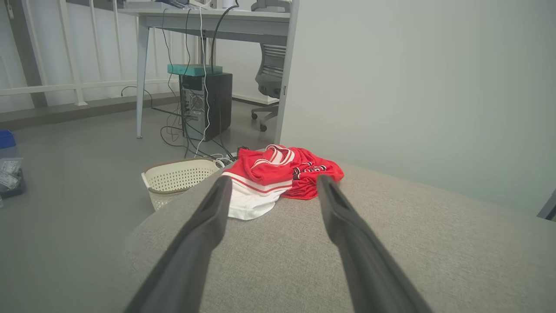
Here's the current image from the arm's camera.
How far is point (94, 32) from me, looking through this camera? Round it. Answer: 168 cm
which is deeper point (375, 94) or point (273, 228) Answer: point (375, 94)
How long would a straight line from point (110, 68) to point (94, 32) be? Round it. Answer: 31 cm
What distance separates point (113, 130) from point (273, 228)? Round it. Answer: 197 cm
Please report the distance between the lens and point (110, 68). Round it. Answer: 191 cm
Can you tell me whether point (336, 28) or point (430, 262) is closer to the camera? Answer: point (430, 262)
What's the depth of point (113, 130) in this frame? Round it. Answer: 171 cm
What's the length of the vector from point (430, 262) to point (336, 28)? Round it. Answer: 73 cm
